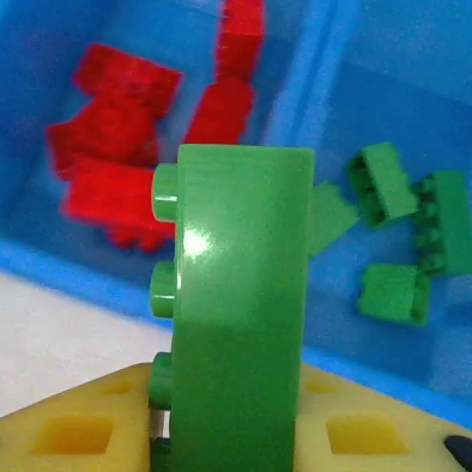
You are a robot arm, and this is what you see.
> how wide is the small green plastic lego brick at (379, 180), more than 3 inches? True or false?
false
> In the actual world, the blue bin at (435, 42) is how far from the small green plastic lego brick at (379, 180)? Use a full sentence.
The Euclidean distance from the blue bin at (435, 42) to the small green plastic lego brick at (379, 180) measures 4 inches.
> Find the distance between the blue bin at (435, 42) and the camera. Use a full sentence.
The estimated depth of the blue bin at (435, 42) from the camera is 12 inches.
